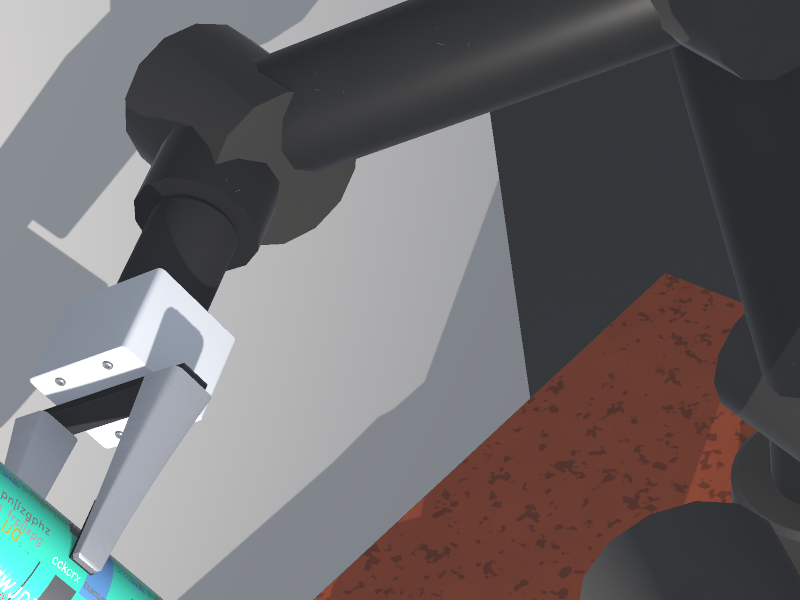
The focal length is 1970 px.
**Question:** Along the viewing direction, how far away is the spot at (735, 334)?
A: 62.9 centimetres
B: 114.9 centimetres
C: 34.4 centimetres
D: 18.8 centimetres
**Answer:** B

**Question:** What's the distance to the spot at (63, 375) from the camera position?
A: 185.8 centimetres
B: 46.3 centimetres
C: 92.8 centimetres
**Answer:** C

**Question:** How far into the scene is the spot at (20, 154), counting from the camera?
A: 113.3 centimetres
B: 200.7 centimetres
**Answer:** A

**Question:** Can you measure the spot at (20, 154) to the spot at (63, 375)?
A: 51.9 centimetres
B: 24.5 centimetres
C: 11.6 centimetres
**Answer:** B

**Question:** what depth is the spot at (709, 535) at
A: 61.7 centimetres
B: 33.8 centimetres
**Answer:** A

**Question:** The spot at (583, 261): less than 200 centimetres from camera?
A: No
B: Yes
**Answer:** A

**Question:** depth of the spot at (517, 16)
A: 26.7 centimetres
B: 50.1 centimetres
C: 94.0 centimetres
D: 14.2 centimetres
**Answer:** C

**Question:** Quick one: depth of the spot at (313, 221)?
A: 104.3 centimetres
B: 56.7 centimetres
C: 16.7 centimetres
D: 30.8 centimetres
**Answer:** A

